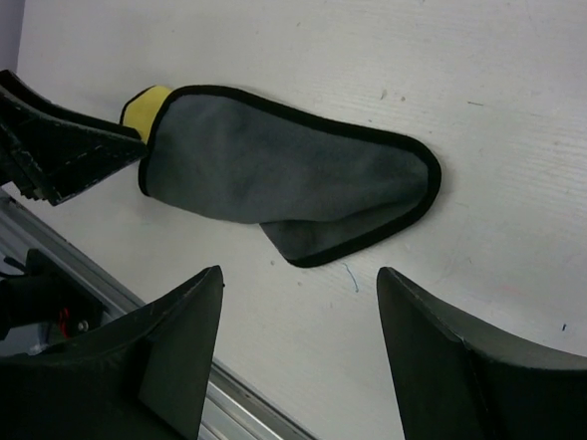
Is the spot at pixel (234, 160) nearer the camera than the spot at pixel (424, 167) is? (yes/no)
No.
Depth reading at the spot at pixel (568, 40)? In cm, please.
I'd say 21.4 centimeters.
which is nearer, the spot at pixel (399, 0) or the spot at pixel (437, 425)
Pretty sure it's the spot at pixel (437, 425).
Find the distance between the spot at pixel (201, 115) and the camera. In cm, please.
The depth is 36.1 centimeters.
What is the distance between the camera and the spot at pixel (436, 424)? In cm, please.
Close to 8.4 centimeters.
